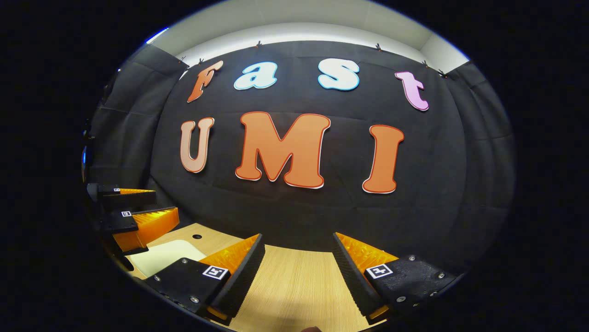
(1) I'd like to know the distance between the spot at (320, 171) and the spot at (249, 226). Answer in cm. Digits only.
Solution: 42.7
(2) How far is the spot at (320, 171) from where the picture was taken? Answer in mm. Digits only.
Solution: 525
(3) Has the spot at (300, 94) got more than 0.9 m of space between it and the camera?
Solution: No
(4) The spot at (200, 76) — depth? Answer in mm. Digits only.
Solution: 598
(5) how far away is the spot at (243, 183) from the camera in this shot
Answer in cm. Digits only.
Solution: 58.0
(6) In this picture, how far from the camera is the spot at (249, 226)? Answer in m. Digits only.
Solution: 0.618
